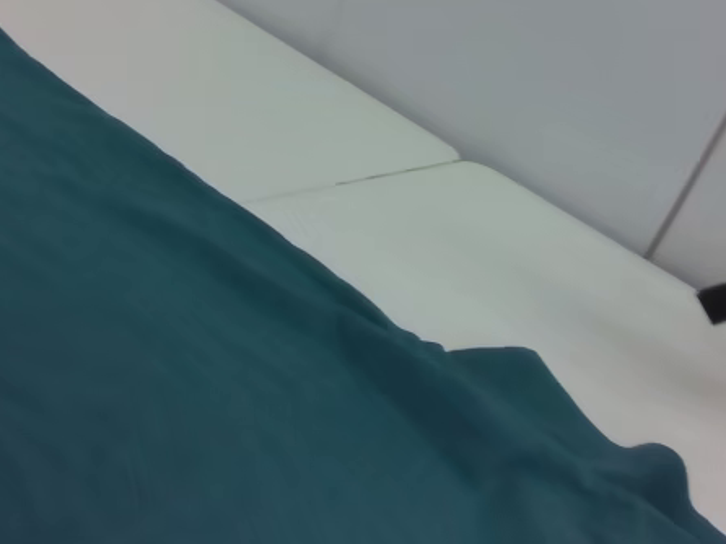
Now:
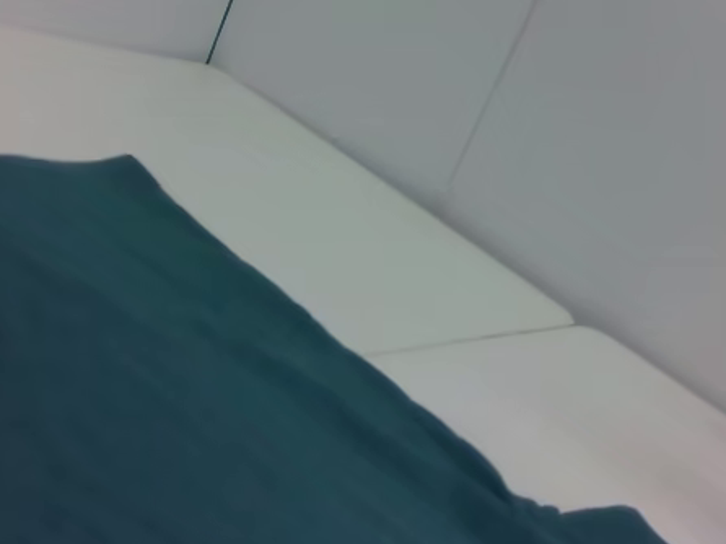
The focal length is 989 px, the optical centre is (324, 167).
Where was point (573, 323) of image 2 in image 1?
[459, 159]
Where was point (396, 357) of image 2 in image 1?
[276, 202]
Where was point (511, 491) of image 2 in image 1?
[393, 324]
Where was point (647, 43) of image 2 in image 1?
out of view
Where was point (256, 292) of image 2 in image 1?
[123, 145]
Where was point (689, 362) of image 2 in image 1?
[570, 188]
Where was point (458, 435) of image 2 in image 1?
[340, 274]
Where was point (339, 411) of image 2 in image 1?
[214, 259]
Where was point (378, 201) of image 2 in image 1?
[257, 48]
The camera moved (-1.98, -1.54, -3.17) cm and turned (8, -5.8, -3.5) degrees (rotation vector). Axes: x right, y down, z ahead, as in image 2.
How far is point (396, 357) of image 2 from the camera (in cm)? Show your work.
Same point in image 1: (276, 202)
Lens distortion: small
With the camera's turn undone = (276, 202) rotated by (-8, 5.8, 3.5) degrees = (370, 342)
Parallax in x = 370 - 396 = -26 px
Pixels from centre = 370 - 324 = 46 px
Depth = (focal length * move right - pixels from centre * move ahead) / parallax = (989 * (-1.98) - 46 * (-3.17)) / (-26) = (-1958.22 - (-145.82)) / (-26) = -1812.4 / (-26) = 69.7 cm
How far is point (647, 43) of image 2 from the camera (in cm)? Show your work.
Same point in image 1: out of view, so can't triangulate
Depth ~ 91.9 cm
